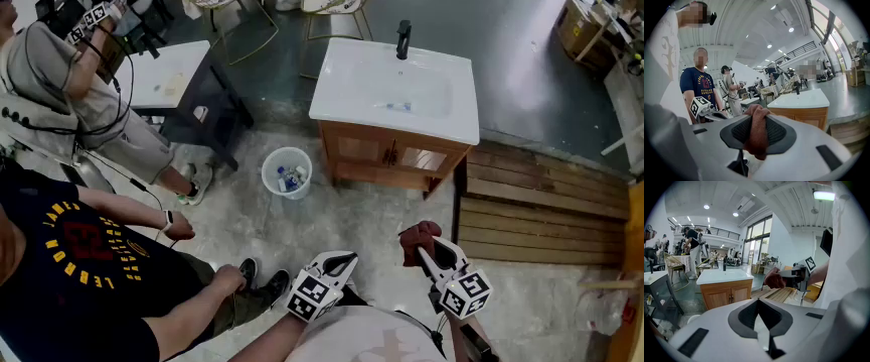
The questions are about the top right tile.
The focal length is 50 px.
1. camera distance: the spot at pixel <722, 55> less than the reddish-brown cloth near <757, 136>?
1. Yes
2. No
2
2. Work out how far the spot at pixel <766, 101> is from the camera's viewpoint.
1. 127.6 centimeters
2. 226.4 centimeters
2
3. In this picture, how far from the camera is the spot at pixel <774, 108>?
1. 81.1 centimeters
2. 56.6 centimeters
2
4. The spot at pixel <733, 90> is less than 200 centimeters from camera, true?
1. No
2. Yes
2
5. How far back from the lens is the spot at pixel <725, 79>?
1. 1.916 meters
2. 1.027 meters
2
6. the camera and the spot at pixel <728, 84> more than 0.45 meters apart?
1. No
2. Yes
2
